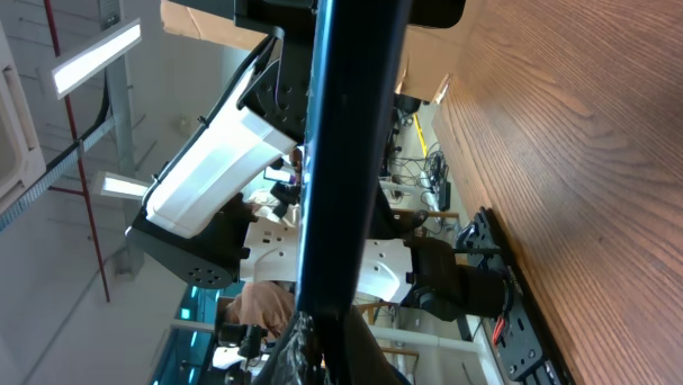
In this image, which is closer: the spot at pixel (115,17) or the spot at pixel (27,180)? the spot at pixel (27,180)
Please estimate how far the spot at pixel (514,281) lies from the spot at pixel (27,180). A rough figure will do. 9 feet
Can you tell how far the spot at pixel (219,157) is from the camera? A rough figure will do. 1 foot
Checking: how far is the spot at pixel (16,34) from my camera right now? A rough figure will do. 8 feet
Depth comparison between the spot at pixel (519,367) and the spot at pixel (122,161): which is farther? the spot at pixel (122,161)
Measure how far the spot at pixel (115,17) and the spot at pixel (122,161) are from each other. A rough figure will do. 4 feet
